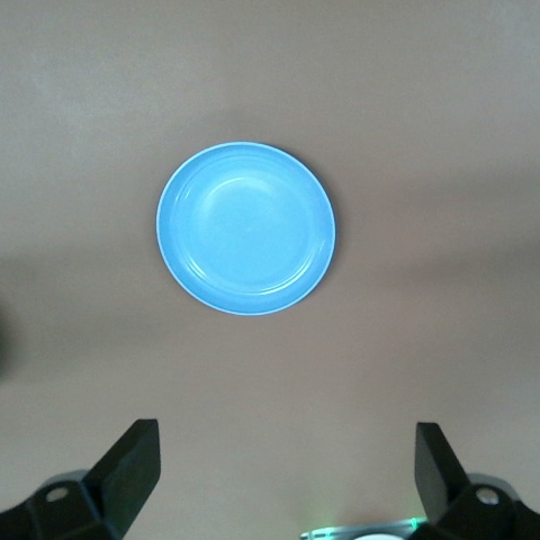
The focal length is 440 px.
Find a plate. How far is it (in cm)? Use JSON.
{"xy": [245, 218], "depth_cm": 50.7}
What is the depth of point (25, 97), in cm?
46.8
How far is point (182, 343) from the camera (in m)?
0.563
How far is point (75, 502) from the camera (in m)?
0.103
